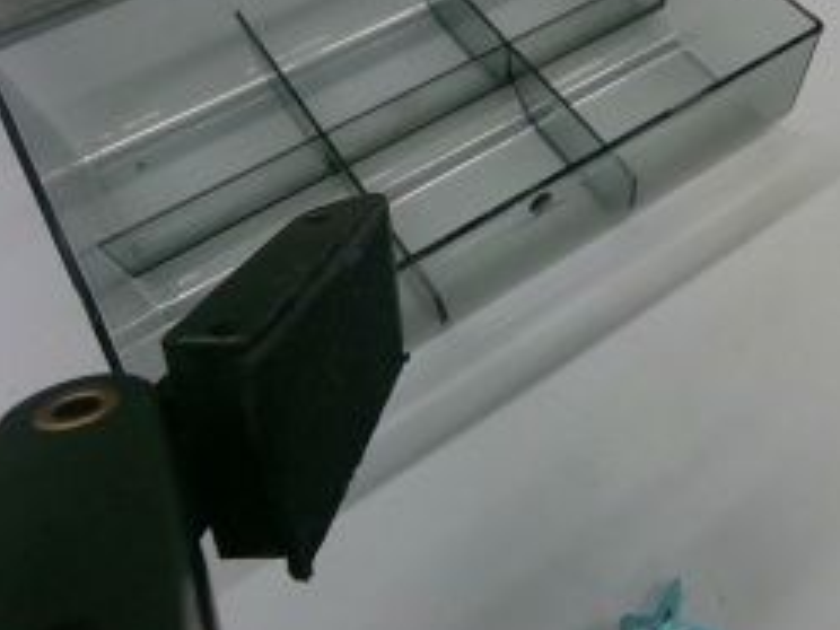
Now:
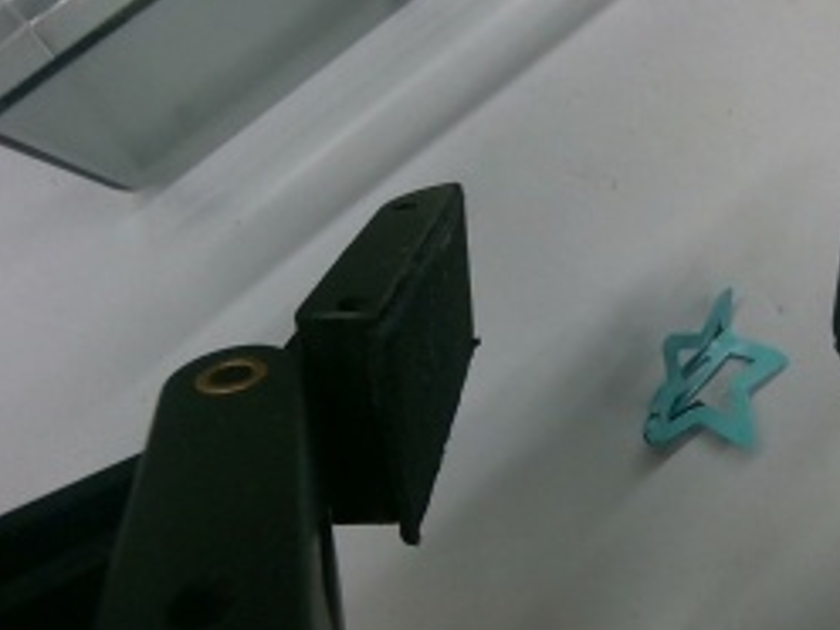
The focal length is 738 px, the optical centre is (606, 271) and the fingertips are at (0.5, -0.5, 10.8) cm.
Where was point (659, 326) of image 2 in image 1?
[617, 607]
